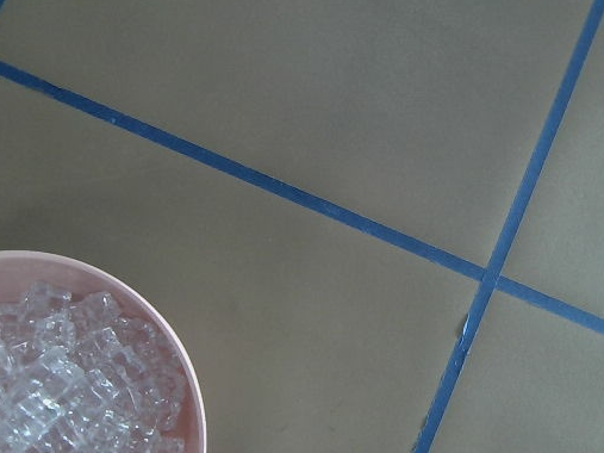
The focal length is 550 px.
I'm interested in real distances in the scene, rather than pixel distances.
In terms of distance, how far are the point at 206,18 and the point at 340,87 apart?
109 millimetres

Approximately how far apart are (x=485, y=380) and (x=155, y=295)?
237 millimetres

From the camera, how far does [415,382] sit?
0.379 m

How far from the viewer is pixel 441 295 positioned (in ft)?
1.263

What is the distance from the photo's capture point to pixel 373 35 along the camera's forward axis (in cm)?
40.3

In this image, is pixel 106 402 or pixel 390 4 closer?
pixel 106 402

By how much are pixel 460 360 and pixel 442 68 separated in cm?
21.0

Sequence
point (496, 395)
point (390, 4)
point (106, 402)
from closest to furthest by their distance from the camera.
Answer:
point (106, 402)
point (496, 395)
point (390, 4)

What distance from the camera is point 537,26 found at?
40.5 centimetres

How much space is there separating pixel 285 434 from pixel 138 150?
22.2 cm

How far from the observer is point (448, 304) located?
38.4 cm

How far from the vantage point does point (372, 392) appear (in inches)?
14.89

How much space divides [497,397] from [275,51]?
291mm

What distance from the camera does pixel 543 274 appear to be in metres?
0.387

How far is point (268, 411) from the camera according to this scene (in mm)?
376

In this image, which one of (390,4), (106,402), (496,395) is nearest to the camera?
(106,402)

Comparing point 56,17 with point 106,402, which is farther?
point 56,17

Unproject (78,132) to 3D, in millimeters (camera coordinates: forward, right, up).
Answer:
(393, -158, 66)

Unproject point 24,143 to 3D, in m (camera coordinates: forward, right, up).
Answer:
(0.392, -0.195, 0.058)

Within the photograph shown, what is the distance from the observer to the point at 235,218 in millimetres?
389

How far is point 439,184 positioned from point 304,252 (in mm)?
108

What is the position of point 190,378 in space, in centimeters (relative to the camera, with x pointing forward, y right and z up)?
(28.8, -5.9, -8.0)
